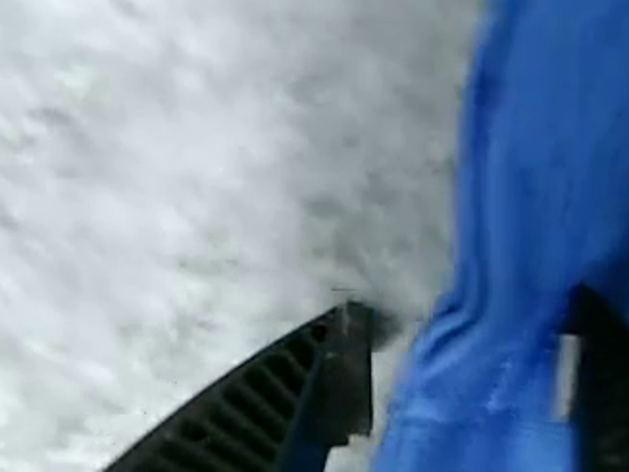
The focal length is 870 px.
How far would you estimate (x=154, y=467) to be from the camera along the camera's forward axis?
9.5 cm

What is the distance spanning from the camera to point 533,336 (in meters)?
0.123

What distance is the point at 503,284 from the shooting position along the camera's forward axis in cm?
11.8

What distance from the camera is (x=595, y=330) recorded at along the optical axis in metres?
0.111

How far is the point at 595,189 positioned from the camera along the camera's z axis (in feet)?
0.359
